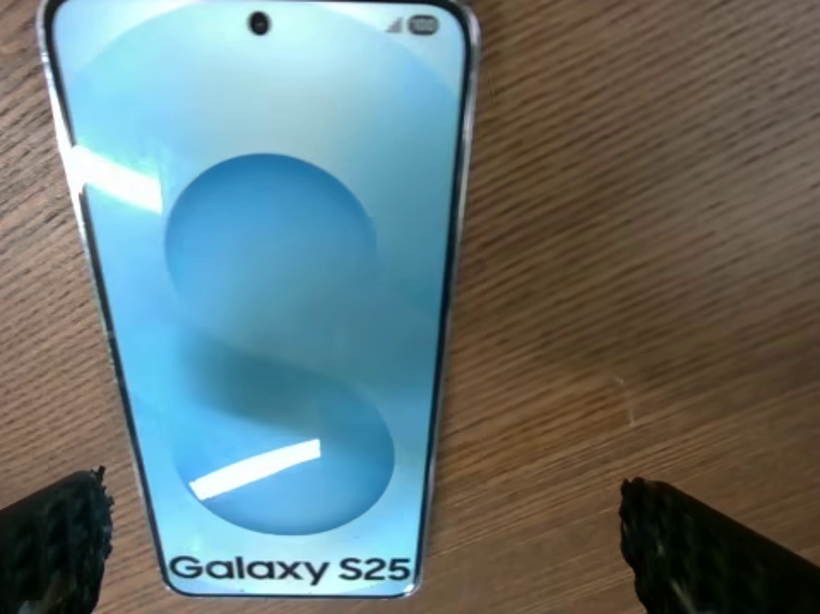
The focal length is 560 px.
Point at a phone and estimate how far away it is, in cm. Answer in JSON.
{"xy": [264, 117], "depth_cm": 9.4}
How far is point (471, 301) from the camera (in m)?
0.12
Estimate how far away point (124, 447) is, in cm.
13.6
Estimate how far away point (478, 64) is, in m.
0.09
